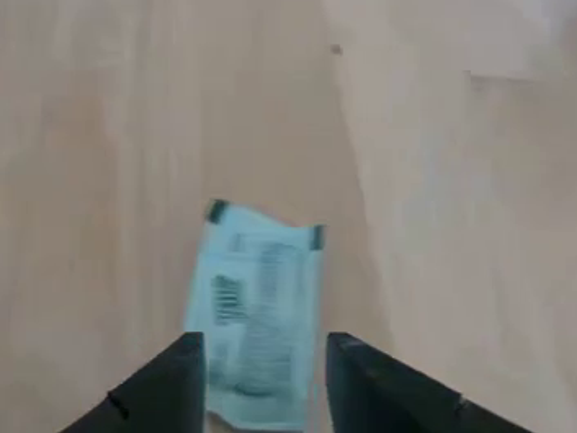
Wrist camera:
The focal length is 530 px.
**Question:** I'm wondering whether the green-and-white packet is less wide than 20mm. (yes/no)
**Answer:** No

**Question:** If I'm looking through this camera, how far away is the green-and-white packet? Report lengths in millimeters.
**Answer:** 136mm

